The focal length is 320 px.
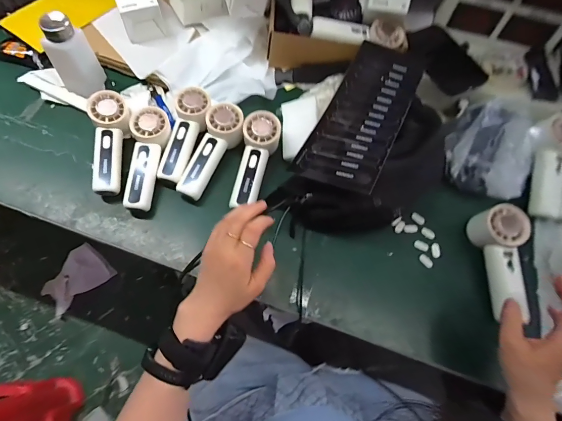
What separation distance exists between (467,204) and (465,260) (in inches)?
3.53

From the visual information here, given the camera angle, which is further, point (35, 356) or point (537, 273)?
point (35, 356)

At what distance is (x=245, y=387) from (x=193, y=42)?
0.61 metres

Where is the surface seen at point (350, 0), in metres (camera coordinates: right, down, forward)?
(0.120, -0.368, 0.572)

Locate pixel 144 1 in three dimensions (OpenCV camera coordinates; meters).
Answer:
(-0.227, -0.347, 0.516)

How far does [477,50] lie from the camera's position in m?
0.60

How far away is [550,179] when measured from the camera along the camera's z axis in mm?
531

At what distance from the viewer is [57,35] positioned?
43.5cm

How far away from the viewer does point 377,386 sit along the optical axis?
53.6 cm

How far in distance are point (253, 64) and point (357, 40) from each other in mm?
181

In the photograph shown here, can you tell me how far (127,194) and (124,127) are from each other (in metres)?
0.12

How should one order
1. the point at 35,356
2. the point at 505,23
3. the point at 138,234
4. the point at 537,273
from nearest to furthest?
the point at 138,234, the point at 537,273, the point at 505,23, the point at 35,356

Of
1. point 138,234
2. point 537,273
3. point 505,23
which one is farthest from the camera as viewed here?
point 505,23

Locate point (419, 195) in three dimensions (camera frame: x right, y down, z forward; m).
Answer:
(0.212, -0.024, 0.515)

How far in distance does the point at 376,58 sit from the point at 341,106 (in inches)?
4.74

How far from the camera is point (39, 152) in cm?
48.0

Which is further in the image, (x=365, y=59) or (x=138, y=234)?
(x=365, y=59)

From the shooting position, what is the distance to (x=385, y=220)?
1.643 feet

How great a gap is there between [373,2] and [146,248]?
1.750ft

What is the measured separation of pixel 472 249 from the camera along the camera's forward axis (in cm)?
50.2

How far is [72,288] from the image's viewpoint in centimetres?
101.8

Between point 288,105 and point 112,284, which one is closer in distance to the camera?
point 288,105

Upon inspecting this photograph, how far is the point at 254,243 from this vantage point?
0.34m
